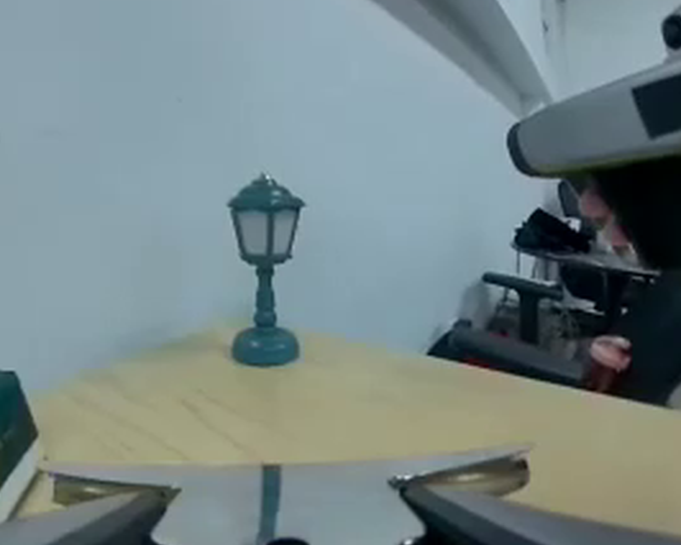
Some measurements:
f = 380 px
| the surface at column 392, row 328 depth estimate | 41 inches. |
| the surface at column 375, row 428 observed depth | 12 inches. |
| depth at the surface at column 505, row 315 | 76 inches. |
